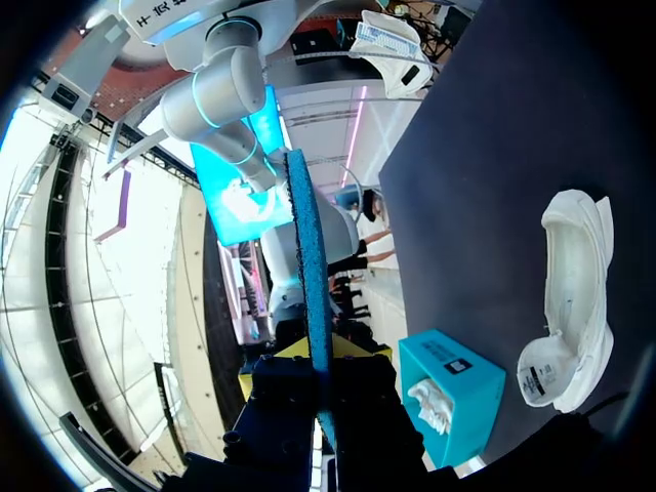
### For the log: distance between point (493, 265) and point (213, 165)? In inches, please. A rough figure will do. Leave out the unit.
60

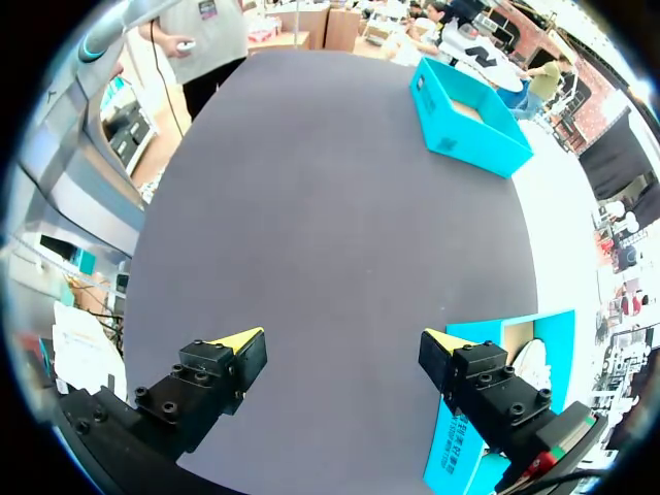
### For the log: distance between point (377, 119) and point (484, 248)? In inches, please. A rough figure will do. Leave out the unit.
16

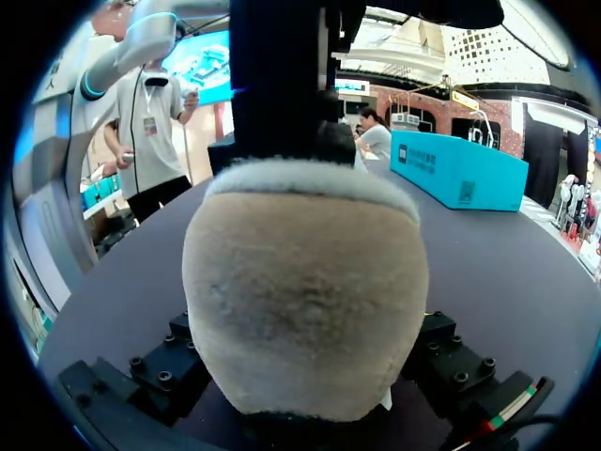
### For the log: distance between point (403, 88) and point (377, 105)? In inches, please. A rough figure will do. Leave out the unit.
47

